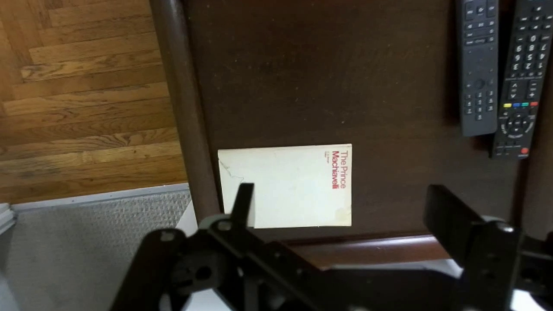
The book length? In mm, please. Approx. 190 mm
